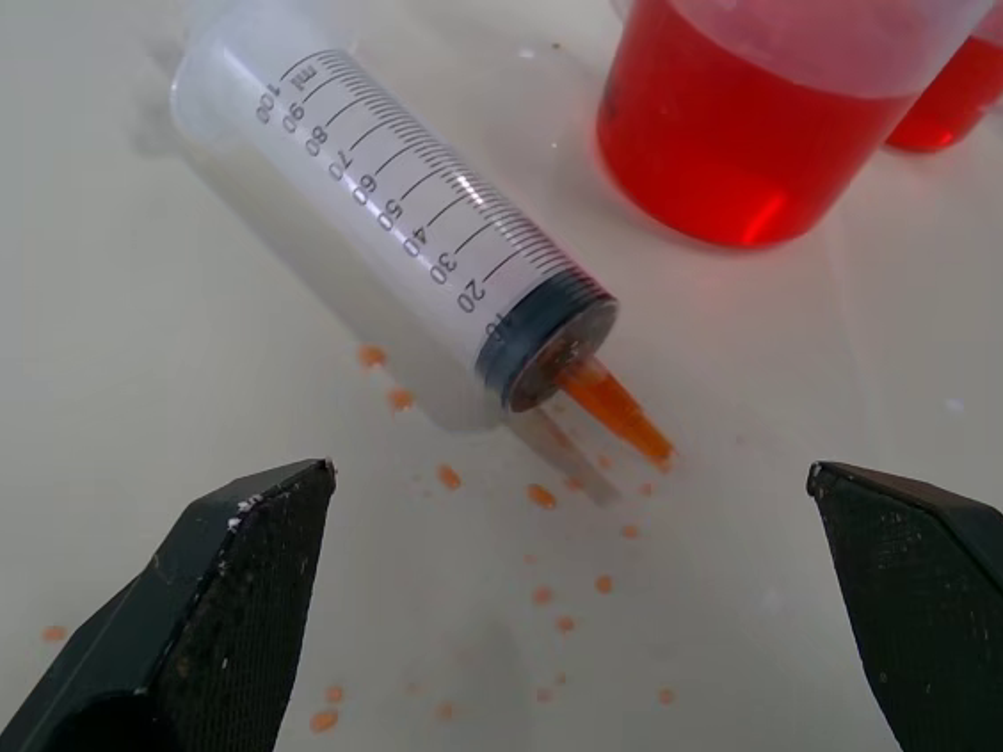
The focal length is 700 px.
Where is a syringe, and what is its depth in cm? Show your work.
Location: (269, 80)
Edges: (393, 290), (485, 182)
Size in pixels = √((485 − 393)² + (290 − 182)²) = 142 px
True size ≈ 3.4 cm
Distance = focal length × true size / size in pixels = 700 × 3.4 / 142 = 16.8 cm
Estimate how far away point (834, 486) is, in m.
0.097
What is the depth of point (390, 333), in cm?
17.7
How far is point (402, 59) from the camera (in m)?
0.235
